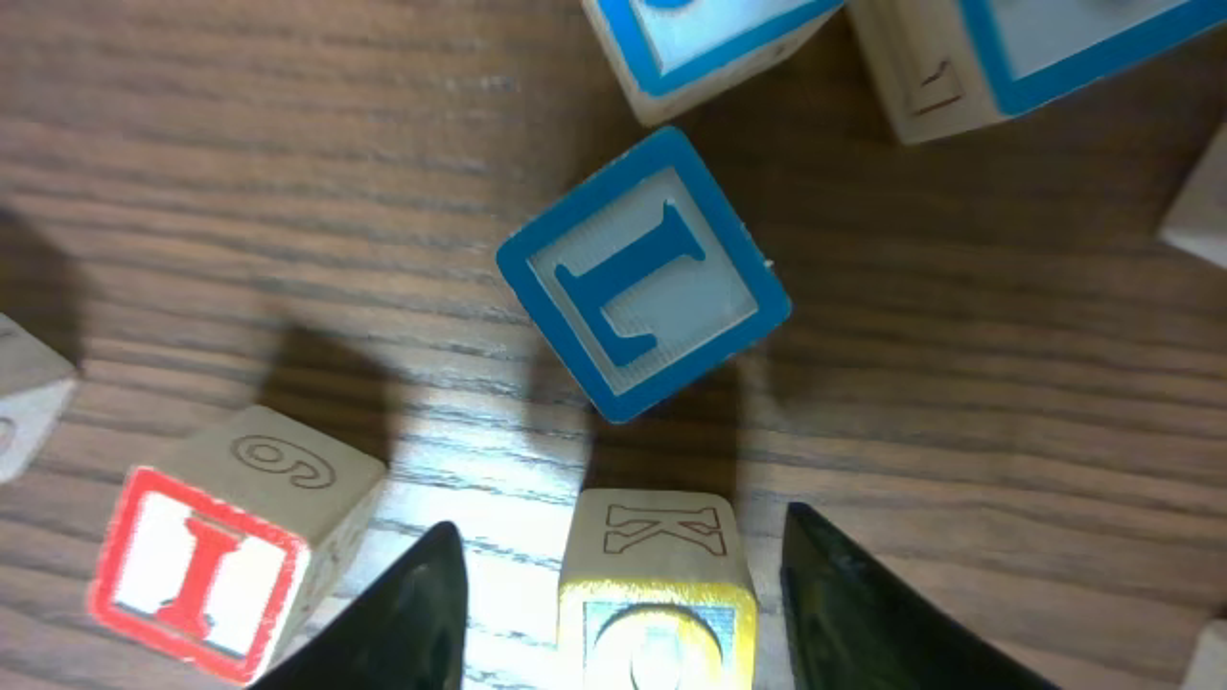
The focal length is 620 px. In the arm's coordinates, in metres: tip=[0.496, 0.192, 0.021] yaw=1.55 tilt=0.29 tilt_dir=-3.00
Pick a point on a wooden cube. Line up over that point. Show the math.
Wooden cube: pixel (658, 604)
Where the gripper would land: (606, 570)
Gap right in the picture: about 0.008 m
Gap up in the picture: about -0.004 m
Picture right, in the arm's axes = (cos(yaw), sin(yaw)) = (cos(1.55), sin(1.55)) = (0.021, 1.000)
Picture up, in the arm's axes = (-sin(yaw), cos(yaw)) = (-1.000, 0.021)
Move = gap right * picture right + gap up * picture up = 0.008 * (0.021, 1.000) + (-0.004) * (-1.000, 0.021) = (0.004, 0.008) m
Target = tip + move = (0.496, 0.192) + (0.004, 0.008) = (0.500, 0.200) m
Length of the move = sqrt(0.004^2 + 0.008^2) = 0.009 m
Lined up to begin with (within 0.02 m)? 0.009 < 0.02, so yes
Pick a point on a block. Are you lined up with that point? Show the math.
Block: pixel (637, 269)
Where the gripper would land: (606, 570)
Gap right in the picture: about 0.004 m
Gap up in the picture: about 0.046 m
Picture right, in the arm's axes = (cos(yaw), sin(yaw)) = (cos(1.55), sin(1.55)) = (0.021, 1.000)
Picture up, in the arm's axes = (-sin(yaw), cos(yaw)) = (-1.000, 0.021)
Move = gap right * picture right + gap up * picture up = 0.004 * (0.021, 1.000) + 0.046 * (-1.000, 0.021) = (-0.046, 0.005) m
Target = tip + move = (0.496, 0.192) + (-0.046, 0.005) = (0.450, 0.197) m
Length of the move = sqrt((-0.046)^2 + 0.005^2) = 0.046 m
Lined up (within 0.02 m)? 0.046 >= 0.02, so no
